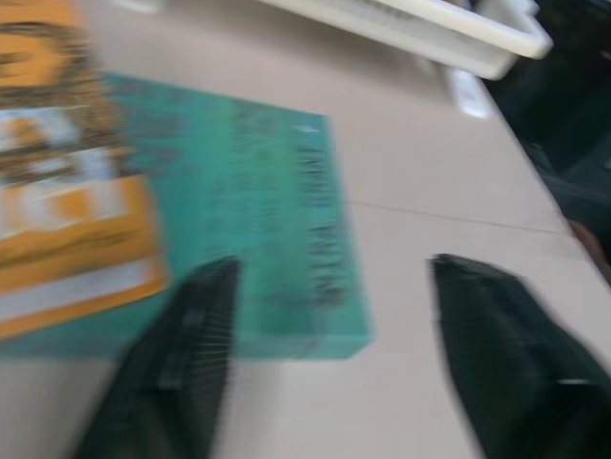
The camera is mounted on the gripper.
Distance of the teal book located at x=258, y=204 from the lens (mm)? 200
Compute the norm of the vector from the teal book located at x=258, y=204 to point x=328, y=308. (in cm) 6.5
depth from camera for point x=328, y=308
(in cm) 17.6
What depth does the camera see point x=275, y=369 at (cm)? 18.0
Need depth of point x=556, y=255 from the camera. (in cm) 32.6
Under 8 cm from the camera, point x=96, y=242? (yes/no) No.
